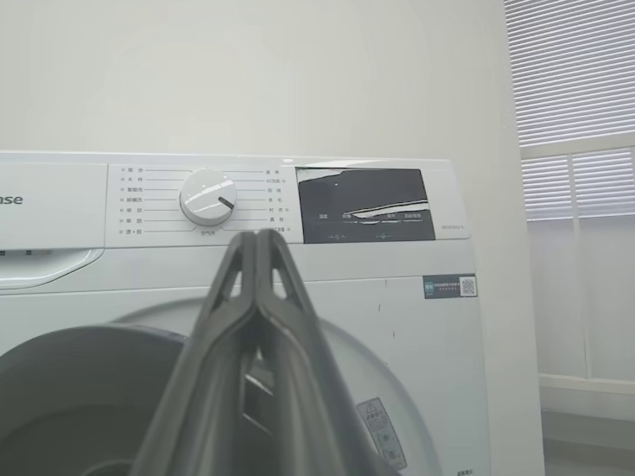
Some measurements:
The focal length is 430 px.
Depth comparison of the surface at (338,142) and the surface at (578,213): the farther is the surface at (578,213).
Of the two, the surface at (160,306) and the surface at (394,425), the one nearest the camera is the surface at (160,306).
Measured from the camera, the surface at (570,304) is 193.5 cm away.
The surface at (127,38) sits 90.0 cm from the camera.
